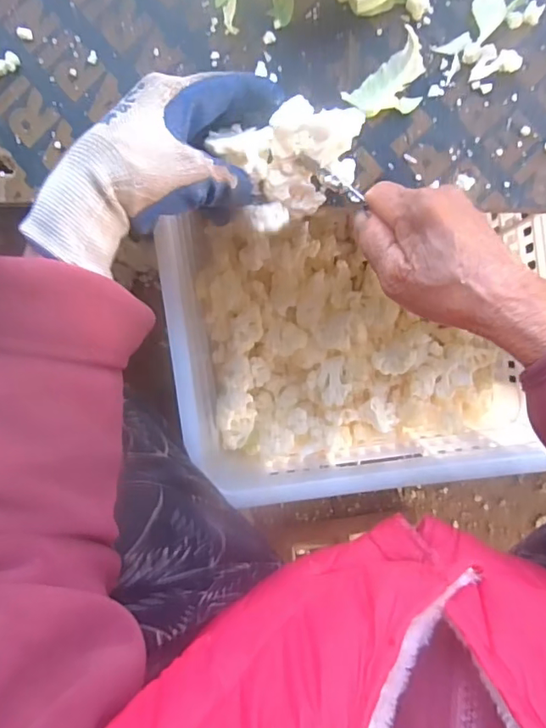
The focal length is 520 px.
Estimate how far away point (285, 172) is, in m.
0.31
